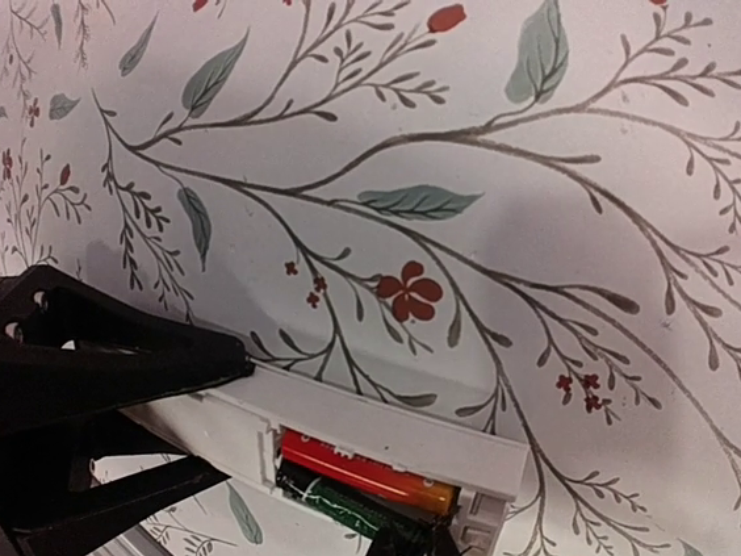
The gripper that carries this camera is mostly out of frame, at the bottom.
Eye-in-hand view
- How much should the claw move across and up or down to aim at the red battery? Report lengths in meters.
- Roughly 0.002 m to the left and 0.012 m up.
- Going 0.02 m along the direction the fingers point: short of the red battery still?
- No.
